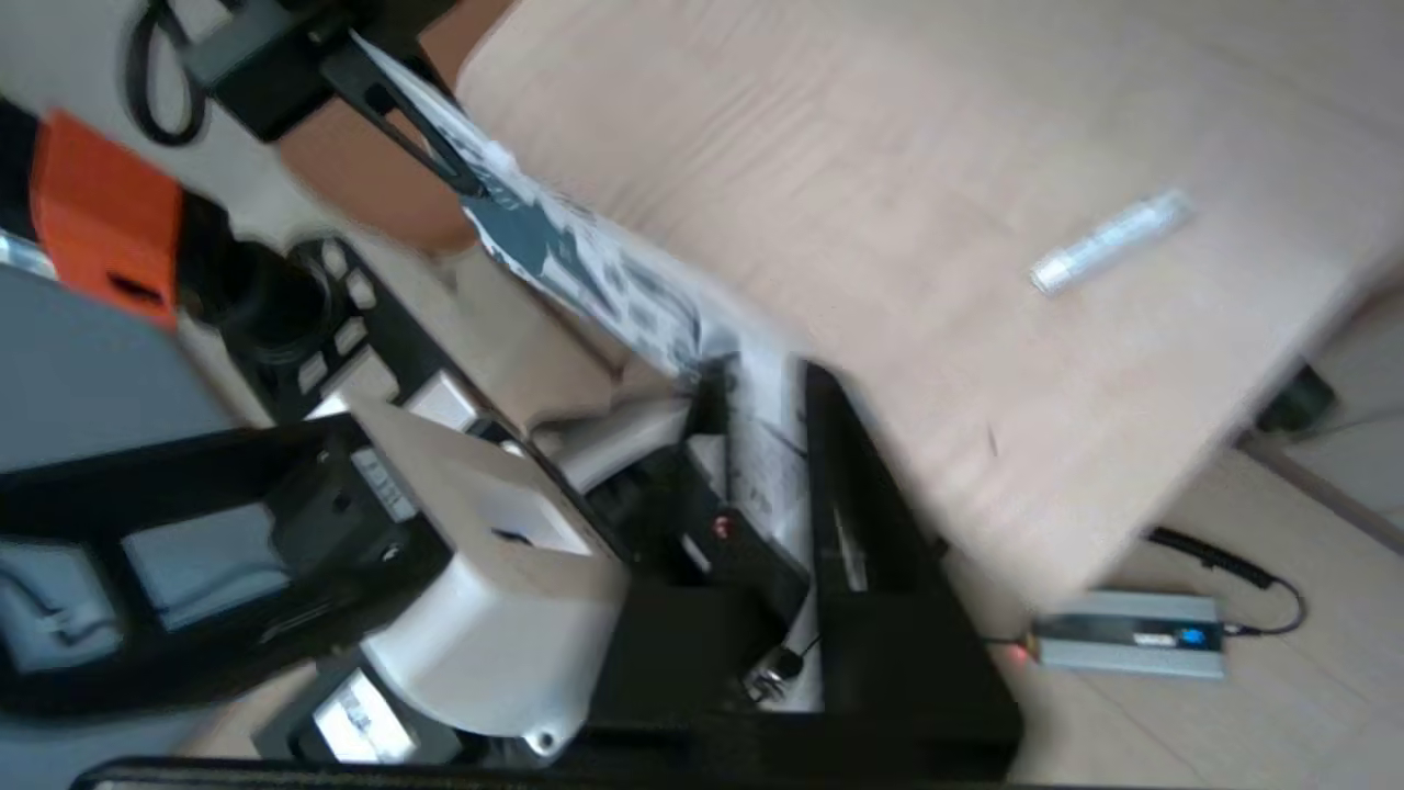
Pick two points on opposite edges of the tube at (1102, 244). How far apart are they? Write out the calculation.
Real size ≈ 8.2 cm
Opposite edges: (1032, 283), (1183, 200)
Size in pixels = sqrt((1183 - 1032)^2 + (283 - 200)^2) = 172 px
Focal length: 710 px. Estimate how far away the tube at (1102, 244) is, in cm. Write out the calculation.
Depth = focal length * real size / size in pixels = 710 * 8.2 / 172 = 33.8 cm
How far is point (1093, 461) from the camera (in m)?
0.32
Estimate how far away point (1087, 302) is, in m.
0.34
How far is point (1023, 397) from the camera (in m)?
0.34
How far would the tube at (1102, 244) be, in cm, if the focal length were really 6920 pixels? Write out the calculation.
Depth = focal length * real size / size in pixels = 6920 * 8.2 / 172 = 329.9 cm
